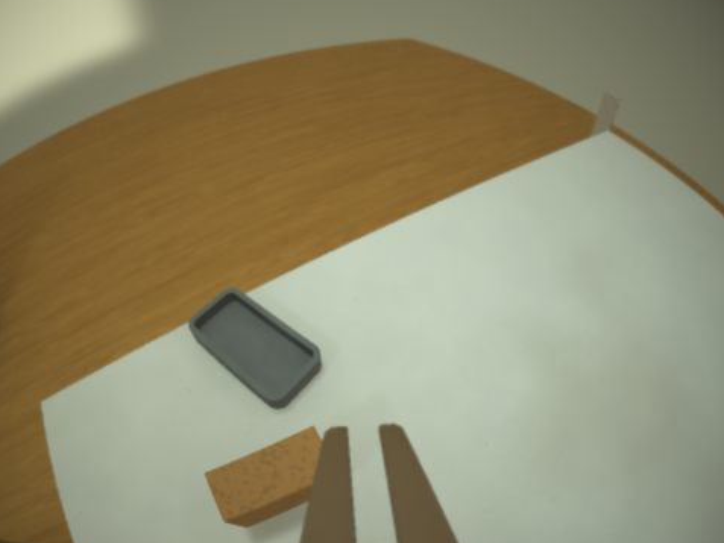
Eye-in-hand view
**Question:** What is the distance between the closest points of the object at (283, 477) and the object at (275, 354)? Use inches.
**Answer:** Around 1.5in.

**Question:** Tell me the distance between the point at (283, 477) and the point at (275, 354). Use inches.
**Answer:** Around 4.3in.

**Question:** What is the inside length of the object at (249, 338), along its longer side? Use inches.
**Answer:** Around 3.6in.

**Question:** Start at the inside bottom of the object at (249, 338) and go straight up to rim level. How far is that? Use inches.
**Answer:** Around 0.4in.

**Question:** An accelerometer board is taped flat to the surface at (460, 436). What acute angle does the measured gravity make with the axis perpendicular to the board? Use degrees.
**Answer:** Around 0°.

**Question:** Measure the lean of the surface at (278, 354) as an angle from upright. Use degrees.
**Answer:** Around 90°.

